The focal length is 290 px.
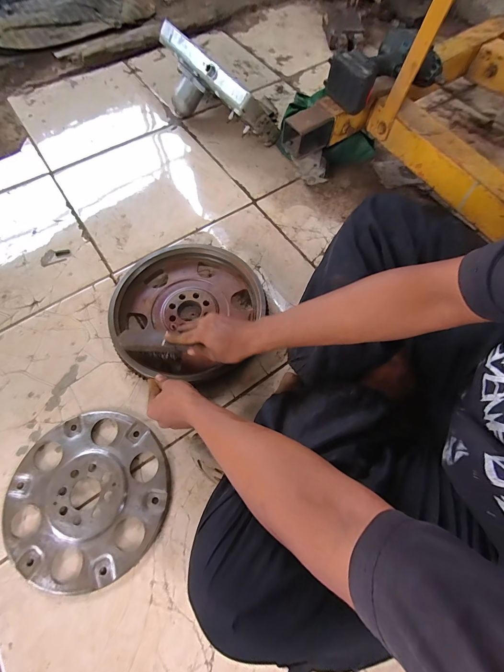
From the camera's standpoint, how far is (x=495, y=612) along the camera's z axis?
15.8 cm

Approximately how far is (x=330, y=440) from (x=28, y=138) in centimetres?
112.6

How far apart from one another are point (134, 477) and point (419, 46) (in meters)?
0.992

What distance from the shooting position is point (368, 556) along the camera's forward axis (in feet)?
0.673

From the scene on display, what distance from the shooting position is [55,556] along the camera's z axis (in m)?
0.456

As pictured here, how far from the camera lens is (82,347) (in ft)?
1.981

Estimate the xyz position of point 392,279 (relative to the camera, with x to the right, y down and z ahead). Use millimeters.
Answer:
(173, -70, 360)

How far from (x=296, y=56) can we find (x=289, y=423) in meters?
1.289

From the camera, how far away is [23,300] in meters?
0.641

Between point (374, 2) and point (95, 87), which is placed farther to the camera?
point (374, 2)

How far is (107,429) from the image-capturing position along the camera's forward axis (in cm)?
54.0

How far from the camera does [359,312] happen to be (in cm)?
38.2

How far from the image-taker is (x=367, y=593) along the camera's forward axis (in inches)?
7.78

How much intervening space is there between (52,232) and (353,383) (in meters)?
0.771

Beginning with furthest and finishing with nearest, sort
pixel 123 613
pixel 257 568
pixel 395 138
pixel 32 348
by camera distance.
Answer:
pixel 395 138, pixel 32 348, pixel 123 613, pixel 257 568

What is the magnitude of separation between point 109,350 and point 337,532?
0.531 metres

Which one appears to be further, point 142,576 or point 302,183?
point 302,183

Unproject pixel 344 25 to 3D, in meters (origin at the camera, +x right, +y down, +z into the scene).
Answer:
(0.319, -1.076, 1.009)

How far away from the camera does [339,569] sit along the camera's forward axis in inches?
8.54

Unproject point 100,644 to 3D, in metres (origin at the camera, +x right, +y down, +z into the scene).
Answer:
(-0.218, 0.444, 0.419)

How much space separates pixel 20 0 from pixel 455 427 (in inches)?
73.81

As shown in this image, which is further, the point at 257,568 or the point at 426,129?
the point at 426,129

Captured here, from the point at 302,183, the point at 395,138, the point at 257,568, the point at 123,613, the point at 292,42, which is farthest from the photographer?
the point at 292,42
